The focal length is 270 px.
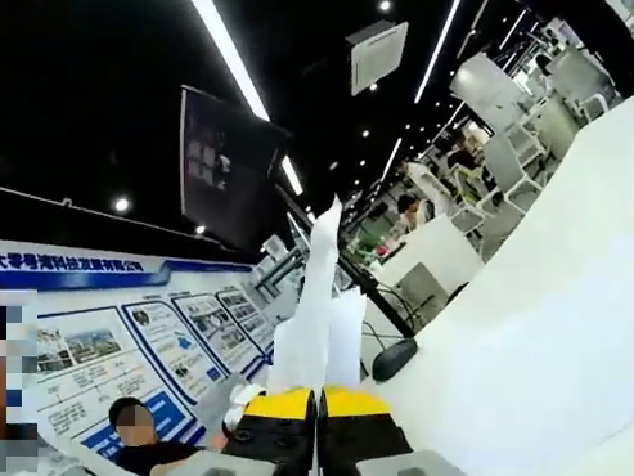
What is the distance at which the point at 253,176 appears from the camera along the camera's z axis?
750mm

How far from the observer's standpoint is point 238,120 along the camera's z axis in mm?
627

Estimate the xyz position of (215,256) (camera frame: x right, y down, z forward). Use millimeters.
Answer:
(-1718, 292, 4351)

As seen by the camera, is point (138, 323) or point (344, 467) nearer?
point (344, 467)

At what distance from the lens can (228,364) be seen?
2453 mm

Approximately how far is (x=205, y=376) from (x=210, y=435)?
62.6 cm

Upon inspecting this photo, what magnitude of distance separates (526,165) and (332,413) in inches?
133.82

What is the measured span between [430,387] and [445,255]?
67.75 inches

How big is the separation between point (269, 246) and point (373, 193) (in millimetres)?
2314

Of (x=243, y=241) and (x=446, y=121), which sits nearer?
(x=243, y=241)

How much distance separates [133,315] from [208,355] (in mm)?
860

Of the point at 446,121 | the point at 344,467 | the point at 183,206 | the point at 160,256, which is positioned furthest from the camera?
the point at 446,121

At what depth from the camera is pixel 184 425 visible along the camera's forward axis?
134.7 centimetres

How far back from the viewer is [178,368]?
177.8cm

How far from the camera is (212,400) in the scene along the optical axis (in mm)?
1675

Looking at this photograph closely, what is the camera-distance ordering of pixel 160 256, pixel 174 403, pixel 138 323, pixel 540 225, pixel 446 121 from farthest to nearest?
pixel 446 121
pixel 160 256
pixel 138 323
pixel 174 403
pixel 540 225

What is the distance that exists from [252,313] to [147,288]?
2.054 m

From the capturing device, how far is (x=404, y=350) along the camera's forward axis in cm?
41.9

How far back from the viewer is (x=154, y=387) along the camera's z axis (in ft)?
4.608

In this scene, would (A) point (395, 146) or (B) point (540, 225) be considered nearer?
(B) point (540, 225)

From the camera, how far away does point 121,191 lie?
7.098ft

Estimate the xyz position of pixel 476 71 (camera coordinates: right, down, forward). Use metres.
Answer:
(3.241, -3.545, 4.085)

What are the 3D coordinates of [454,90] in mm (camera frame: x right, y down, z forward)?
(2896, -3224, 4622)
